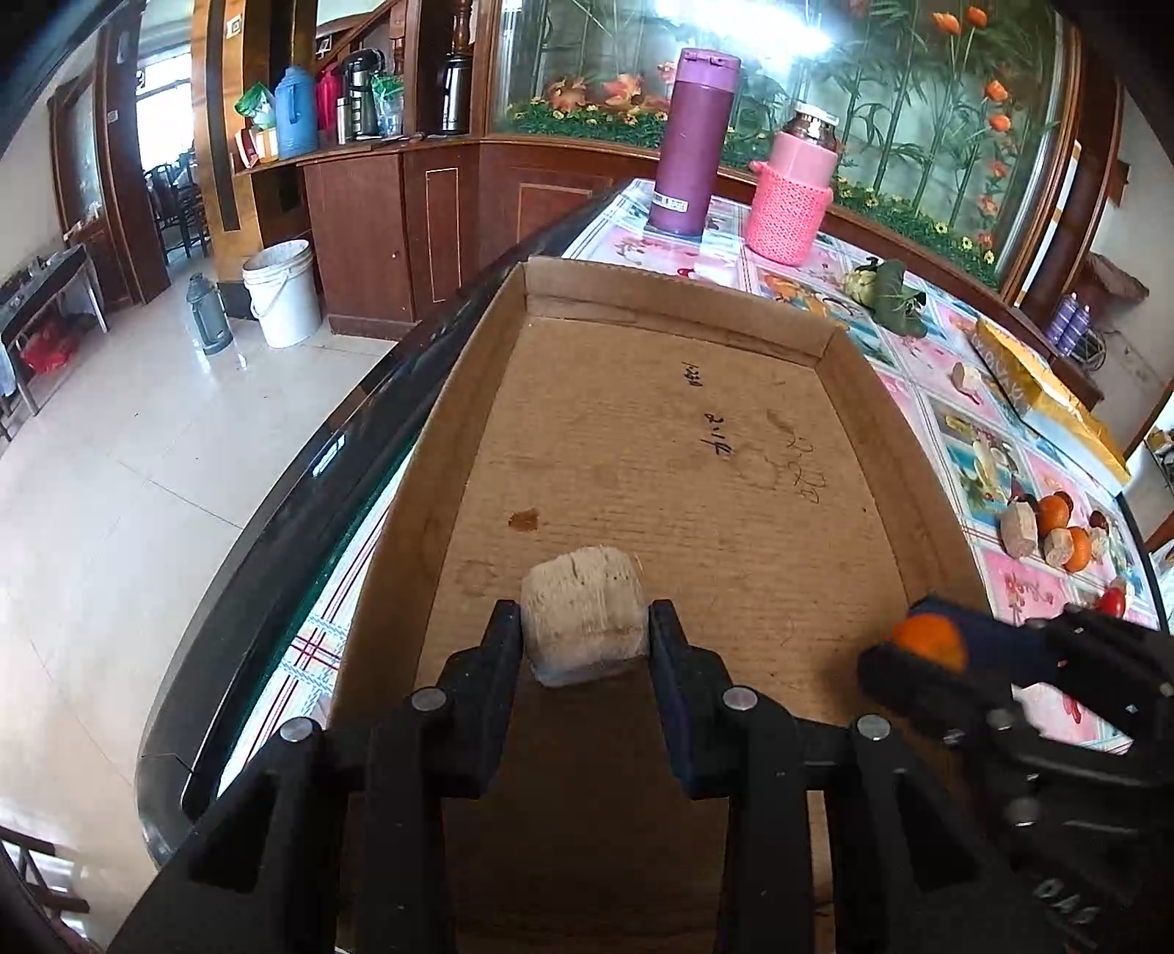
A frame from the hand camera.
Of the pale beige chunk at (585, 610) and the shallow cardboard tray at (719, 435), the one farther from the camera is the shallow cardboard tray.
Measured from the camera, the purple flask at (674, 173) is 37.2 cm away.
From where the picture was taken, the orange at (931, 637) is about 10.3 cm away.
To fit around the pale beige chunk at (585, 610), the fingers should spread 3.1 cm.
